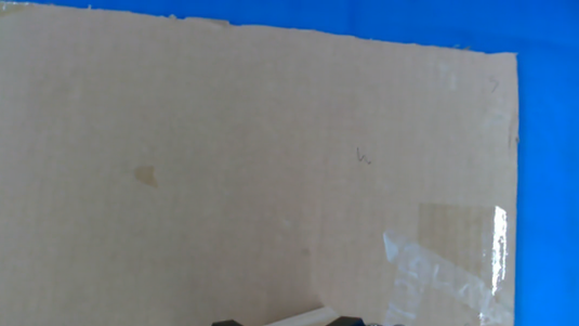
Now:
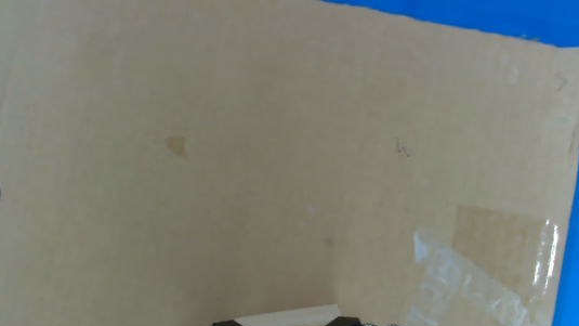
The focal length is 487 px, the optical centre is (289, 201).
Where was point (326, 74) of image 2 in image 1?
[284, 93]
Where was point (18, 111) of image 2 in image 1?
out of view
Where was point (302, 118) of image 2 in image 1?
[266, 137]
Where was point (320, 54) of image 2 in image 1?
[276, 75]
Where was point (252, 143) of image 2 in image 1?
[221, 165]
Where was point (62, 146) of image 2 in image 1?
[24, 187]
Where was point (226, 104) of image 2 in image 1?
[191, 130]
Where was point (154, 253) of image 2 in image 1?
[133, 285]
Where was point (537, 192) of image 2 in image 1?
[485, 184]
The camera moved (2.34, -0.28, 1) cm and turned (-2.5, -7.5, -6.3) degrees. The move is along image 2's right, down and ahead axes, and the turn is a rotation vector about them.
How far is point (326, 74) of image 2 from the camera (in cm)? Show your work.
Match in image 1: (284, 93)
Lens distortion: small
With the camera's turn undone = (284, 93) rotated by (2.5, 7.5, 6.3) degrees = (362, 73)
Shift in x = 362 - 326 = 36 px
Pixels from centre = 362 - 289 = 73 px
Depth = (focal length × move right - pixels from centre × move ahead) / shift = (487 × 2.34 - 73 × 1) / 36 = (1139.58 - 73) / 36 = 1066.58 / 36 = 29.6 cm
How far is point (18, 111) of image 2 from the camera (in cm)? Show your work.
Match in image 1: out of view, so can't triangulate
Depth ≈ 30.9 cm
